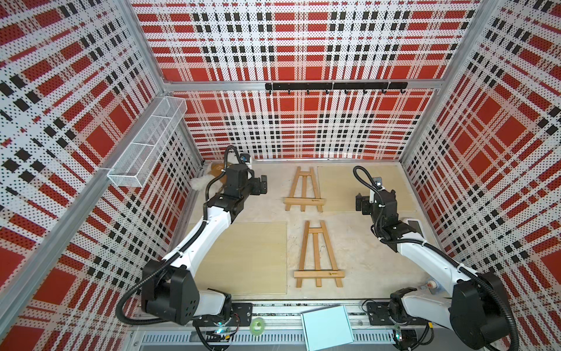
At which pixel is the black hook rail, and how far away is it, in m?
(346, 86), 0.901 m
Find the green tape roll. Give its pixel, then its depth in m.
(259, 320), 0.741 m
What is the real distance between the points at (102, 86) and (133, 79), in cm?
14.6
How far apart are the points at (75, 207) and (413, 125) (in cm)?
133.9
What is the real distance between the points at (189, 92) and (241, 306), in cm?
90.3
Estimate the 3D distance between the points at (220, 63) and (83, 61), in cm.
41.6
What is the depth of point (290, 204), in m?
1.047
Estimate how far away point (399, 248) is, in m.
0.588
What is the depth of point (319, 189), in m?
1.110
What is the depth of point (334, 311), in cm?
72.2
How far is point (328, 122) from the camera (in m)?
1.098
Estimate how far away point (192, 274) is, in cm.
44.3
